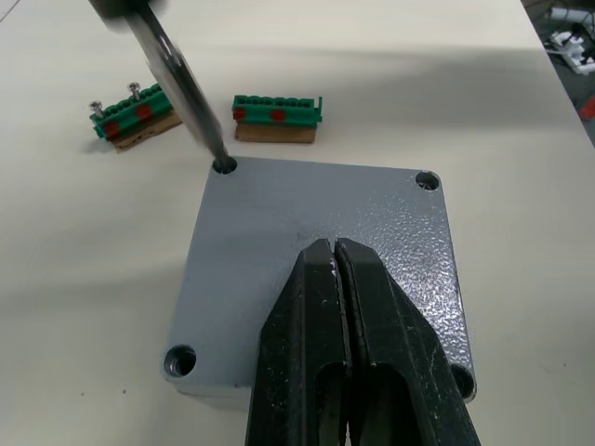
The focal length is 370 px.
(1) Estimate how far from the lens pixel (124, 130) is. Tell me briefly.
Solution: In camera coordinates, pixel (124, 130) has a depth of 19.2 centimeters.
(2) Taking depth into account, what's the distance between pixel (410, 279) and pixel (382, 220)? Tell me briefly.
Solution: Going straight from pixel (410, 279) to pixel (382, 220) covers 2.0 centimeters.
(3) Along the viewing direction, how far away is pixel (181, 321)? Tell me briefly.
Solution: The depth of pixel (181, 321) is 9.0 centimeters.
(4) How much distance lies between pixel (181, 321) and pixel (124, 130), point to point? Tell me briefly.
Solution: In the real scene, pixel (181, 321) and pixel (124, 130) are separated by 14.0 centimeters, point to point.
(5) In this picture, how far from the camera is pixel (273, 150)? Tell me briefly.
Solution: Pixel (273, 150) lies at roughly 19.7 centimeters from the camera.
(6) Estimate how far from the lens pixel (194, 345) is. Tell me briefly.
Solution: Pixel (194, 345) appears at a camera distance of 8.7 centimeters.
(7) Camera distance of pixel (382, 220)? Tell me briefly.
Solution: The camera sees pixel (382, 220) at a depth of 10.8 centimeters.
